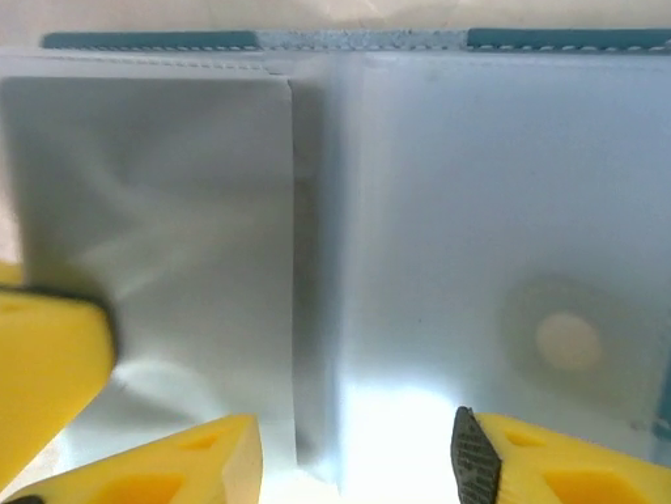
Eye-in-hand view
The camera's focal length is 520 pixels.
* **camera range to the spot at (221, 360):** 0.11 metres
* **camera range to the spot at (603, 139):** 0.08 metres
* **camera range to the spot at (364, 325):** 0.11 metres
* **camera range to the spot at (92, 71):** 0.08 metres
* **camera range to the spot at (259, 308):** 0.10 metres
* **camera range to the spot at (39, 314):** 0.09 metres
